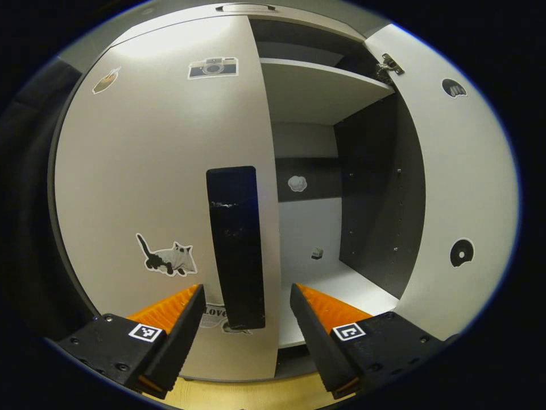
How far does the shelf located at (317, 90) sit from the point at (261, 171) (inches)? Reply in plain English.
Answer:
9.2 inches or so.
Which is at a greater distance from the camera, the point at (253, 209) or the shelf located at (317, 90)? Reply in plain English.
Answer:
The shelf located at (317, 90) is more distant.
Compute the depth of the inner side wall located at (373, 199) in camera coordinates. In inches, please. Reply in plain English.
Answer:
Roughly 13.5 inches from the viewpoint.
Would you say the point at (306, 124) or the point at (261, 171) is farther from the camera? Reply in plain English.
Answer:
The point at (306, 124), it's more distant.
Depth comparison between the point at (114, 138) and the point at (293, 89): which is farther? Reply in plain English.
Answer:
Looks like the point at (293, 89).
